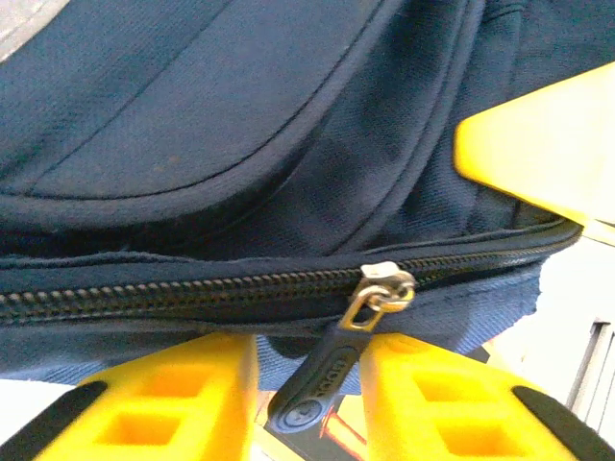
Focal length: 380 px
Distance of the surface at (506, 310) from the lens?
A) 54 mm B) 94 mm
B

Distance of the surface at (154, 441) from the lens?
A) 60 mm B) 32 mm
A

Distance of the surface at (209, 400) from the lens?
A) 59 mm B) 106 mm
A

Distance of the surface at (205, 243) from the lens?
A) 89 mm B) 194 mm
A

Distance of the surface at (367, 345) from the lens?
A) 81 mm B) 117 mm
A

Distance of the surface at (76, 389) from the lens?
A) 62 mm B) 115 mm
A

